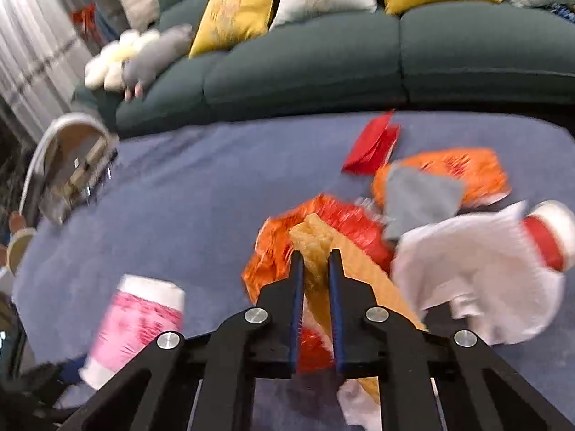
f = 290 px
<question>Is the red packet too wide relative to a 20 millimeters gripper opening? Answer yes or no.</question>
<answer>yes</answer>
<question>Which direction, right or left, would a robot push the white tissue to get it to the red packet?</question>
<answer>left</answer>
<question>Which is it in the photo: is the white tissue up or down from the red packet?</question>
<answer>down</answer>
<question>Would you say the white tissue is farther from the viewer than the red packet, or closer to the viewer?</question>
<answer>closer</answer>
